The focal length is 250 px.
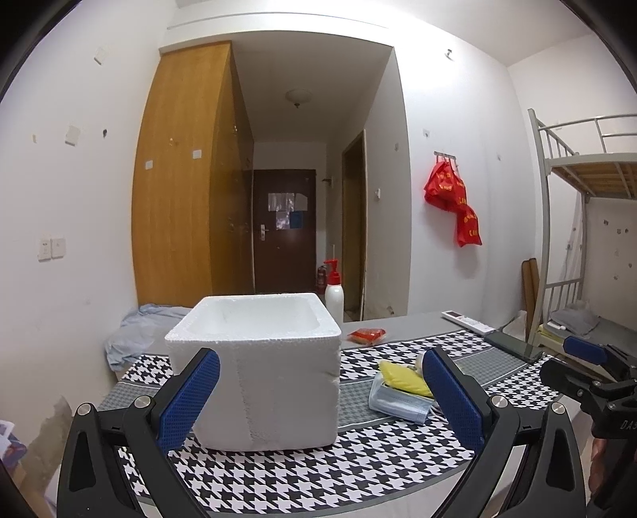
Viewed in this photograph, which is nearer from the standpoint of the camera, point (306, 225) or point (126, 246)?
point (126, 246)

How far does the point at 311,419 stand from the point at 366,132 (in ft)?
8.059

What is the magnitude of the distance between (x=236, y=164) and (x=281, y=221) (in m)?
1.708

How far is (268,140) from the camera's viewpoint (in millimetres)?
3574

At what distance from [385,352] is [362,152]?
7.643 feet

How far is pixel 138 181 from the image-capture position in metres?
1.202

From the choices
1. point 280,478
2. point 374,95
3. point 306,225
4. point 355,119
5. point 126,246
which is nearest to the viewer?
point 280,478

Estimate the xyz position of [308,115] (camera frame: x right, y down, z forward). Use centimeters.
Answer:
(-15.4, -211.2, 269.3)

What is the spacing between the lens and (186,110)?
46.18 inches

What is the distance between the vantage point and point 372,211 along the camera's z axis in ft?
6.916

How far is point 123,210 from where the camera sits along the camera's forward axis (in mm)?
1128

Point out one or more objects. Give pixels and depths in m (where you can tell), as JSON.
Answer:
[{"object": "bunk bed", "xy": [578, 207]}, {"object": "yellow sponge", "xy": [403, 378], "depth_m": 0.324}, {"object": "open white foam box", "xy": [262, 370], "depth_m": 0.225}, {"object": "blue cloth", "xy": [135, 334], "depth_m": 1.026}]

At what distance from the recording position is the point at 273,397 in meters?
0.233

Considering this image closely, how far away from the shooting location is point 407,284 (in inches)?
62.01

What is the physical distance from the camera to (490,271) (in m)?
1.666

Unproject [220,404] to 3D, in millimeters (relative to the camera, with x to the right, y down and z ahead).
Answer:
(-107, 136, 223)

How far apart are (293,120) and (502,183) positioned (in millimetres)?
2696

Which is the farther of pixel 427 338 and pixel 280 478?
pixel 427 338
